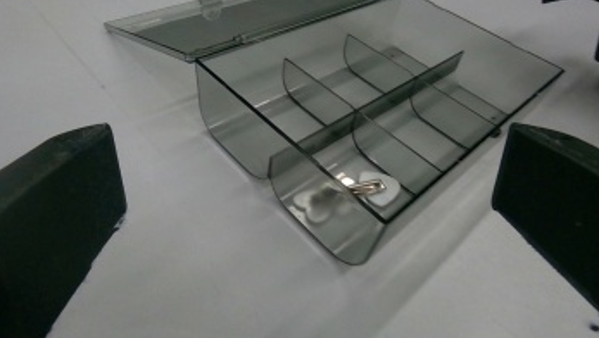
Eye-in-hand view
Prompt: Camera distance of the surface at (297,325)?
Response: 15.1 cm.

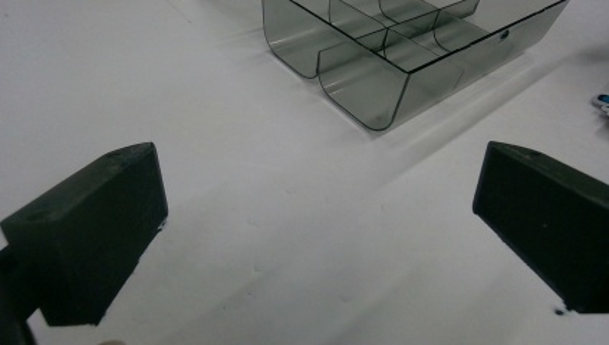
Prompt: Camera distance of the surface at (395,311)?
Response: 12.0 cm.

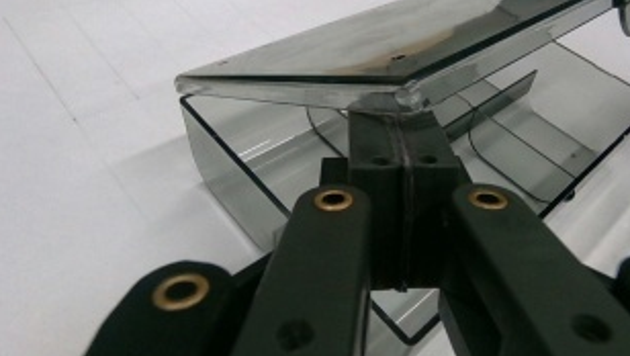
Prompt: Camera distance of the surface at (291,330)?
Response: 5.4 cm.

